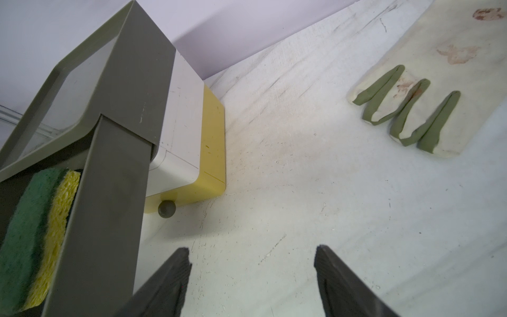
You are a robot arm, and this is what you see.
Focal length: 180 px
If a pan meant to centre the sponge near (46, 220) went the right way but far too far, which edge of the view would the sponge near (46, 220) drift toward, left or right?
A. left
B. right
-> B.
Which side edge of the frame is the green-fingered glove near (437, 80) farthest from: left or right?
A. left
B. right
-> A.
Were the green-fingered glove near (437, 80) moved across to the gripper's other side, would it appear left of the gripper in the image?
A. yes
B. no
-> A.
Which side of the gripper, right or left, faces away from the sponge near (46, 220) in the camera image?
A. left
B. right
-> B.
